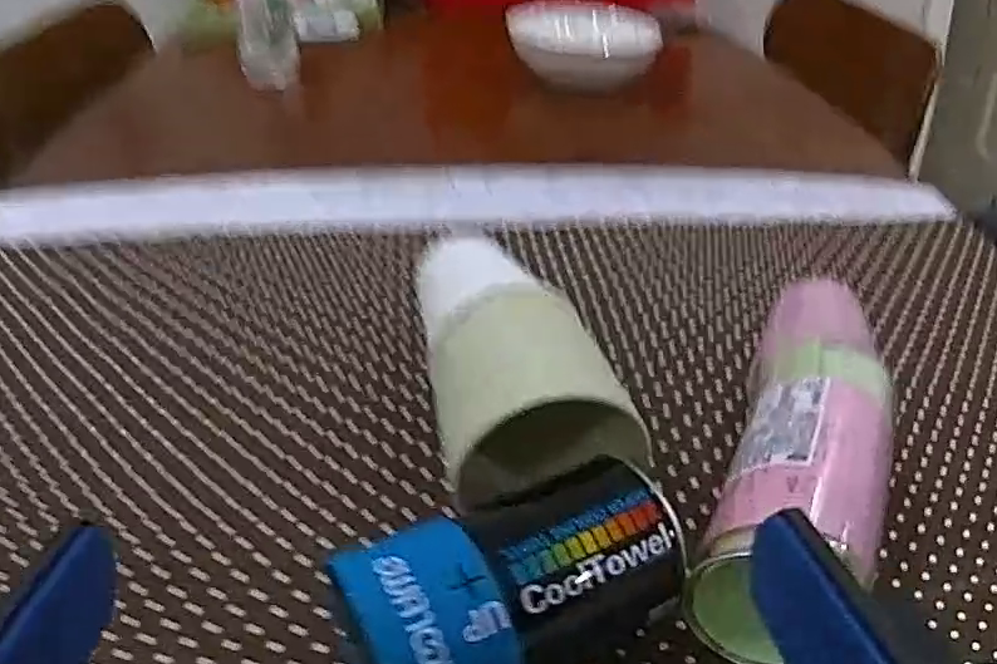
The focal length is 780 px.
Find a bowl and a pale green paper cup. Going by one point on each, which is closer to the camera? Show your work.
Bowl: at (613, 54), depth ≈ 73.7 cm
Pale green paper cup: at (530, 401), depth ≈ 27.3 cm
Depths: 27.3 < 73.7
Closer to the camera: pale green paper cup
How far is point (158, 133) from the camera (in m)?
0.711
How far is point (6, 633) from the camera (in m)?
0.076
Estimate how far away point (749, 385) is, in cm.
33.9
